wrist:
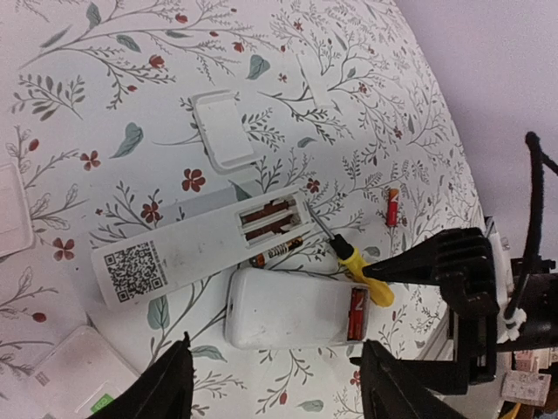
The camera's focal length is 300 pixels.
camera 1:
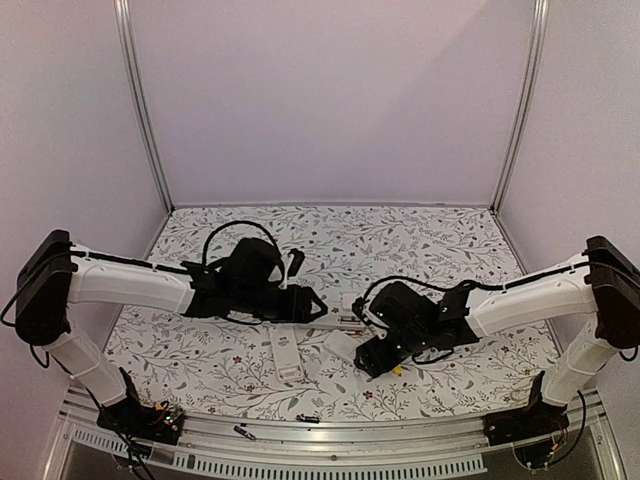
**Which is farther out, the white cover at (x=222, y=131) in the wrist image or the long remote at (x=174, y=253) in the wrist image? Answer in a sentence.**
The white cover is the farther one.

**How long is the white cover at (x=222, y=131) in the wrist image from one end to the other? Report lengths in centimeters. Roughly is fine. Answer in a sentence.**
My estimate is 6 centimeters.

